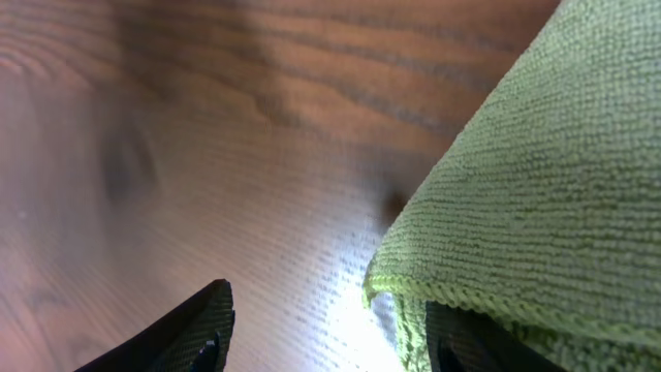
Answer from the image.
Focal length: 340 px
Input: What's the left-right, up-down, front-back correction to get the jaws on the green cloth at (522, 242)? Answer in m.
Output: 0.045 metres to the right / 0.027 metres up / 0.007 metres back
